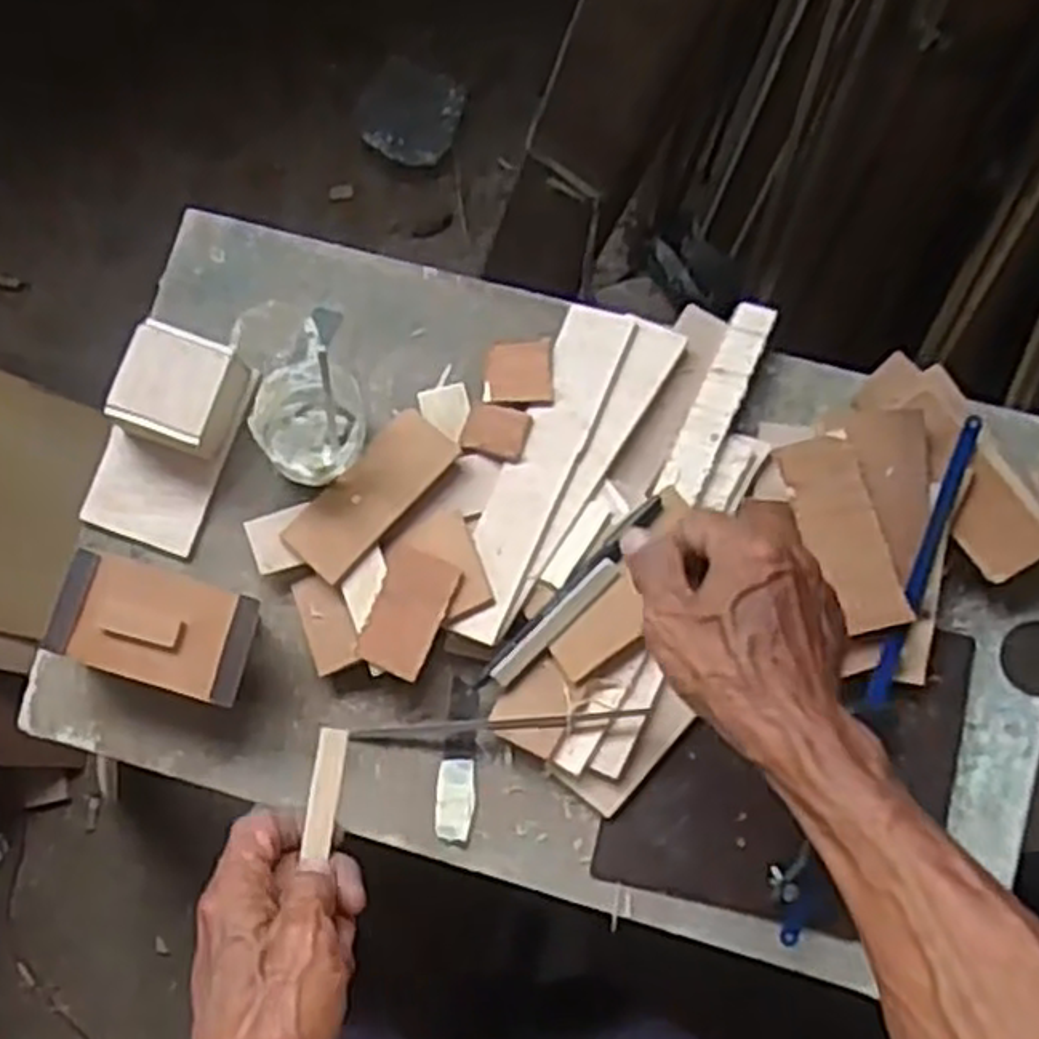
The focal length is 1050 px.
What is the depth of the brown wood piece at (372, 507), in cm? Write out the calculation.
Edge pixels: (435, 428), (304, 564)
Actual size: about 11.1 cm
Apparent size = sqrt((435 - 304)^2 + (564 - 428)^2) = 189 px
Depth = focal length * actual size / apparent size = 1050 * 11.1 / 189 = 61.7 cm
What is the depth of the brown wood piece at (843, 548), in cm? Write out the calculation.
Edge pixels: (808, 438), (879, 632)
Actual size: about 11.3 cm
Apparent size = sqrt((879 - 808)^2 + (632 - 438)^2) = 207 px
Depth = focal length * actual size / apparent size = 1050 * 11.3 / 207 = 57.3 cm
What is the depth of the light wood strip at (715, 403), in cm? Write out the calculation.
Edge pixels: (762, 304), (676, 495)
Actual size: about 12.2 cm
Apparent size = sqrt((762 - 676)^2 + (495 - 304)^2) = 209 px
Depth = focal length * actual size / apparent size = 1050 * 12.2 / 209 = 61.3 cm
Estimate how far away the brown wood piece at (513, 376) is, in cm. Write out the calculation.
Edge pixels: (483, 373), (552, 373)
Actual size: about 4.2 cm
Apparent size = 552 - 483 = 69 px
Depth = focal length * actual size / apparent size = 1050 * 4.2 / 69 = 63.9 cm
